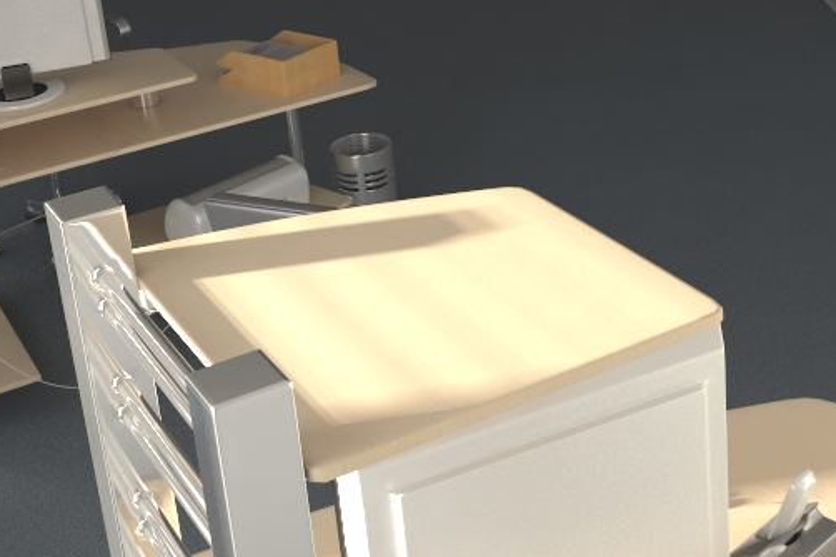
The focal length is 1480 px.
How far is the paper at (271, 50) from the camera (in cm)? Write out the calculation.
Opposite edges: (242, 50), (309, 50)
Physical size ≈ 20.6 cm
Apparent size = 309 - 242 = 67 px
Depth = focal length · physical size / apparent size = 1480 · 20.6 / 67 = 455.0 cm
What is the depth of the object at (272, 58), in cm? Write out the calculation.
Opposite edges: (229, 84), (335, 41)
Physical size ≈ 35.2 cm
Apparent size = √((335 - 229)² + (84 - 41)²) = 114 px
Depth = focal length · physical size / apparent size = 1480 · 35.2 / 114 = 457.0 cm
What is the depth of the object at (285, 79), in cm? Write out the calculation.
Opposite edges: (224, 75), (340, 76)
Physical size ≈ 35.9 cm
Apparent size = √((340 - 224)² + (76 - 75)²) = 116 px
Depth = focal length · physical size / apparent size = 1480 · 35.9 / 116 = 458.0 cm
